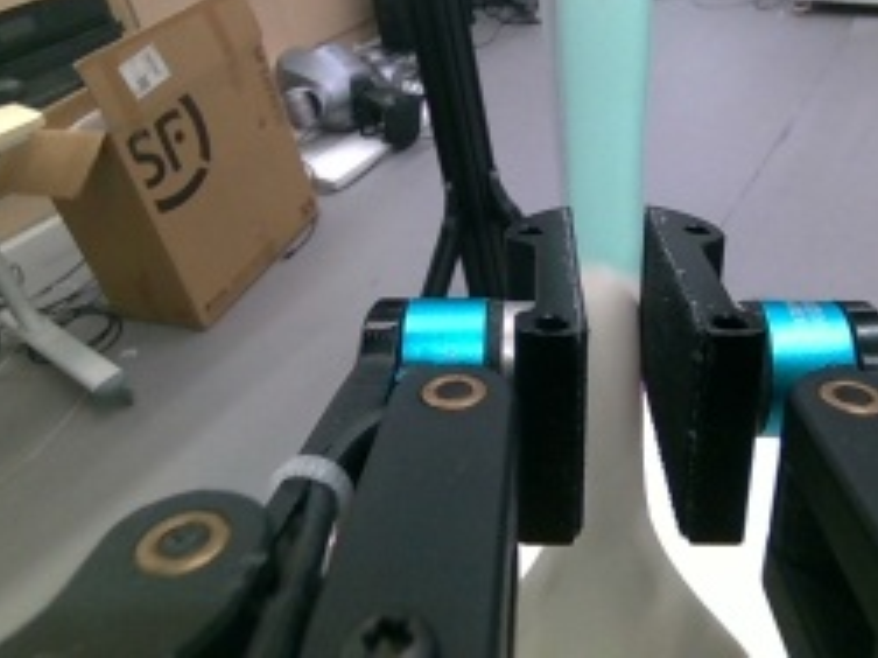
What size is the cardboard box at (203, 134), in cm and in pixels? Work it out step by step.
Physical span ~ 61.0 cm
Opposite edges: (85, 253), (268, 70)
Apparent span = sqrt((268 - 85)**2 + (253 - 70)**2) = 259 px
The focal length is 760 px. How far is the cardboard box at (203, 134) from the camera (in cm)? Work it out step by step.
Depth = focal length * physical span / apparent span = 760 * 61.0 / 259 = 179.0 cm
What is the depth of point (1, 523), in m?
1.37
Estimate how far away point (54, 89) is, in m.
2.23
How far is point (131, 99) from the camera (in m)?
1.53
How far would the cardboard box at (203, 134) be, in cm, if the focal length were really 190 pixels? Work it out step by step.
Depth = focal length * physical span / apparent span = 190 * 61.0 / 259 = 44.7 cm
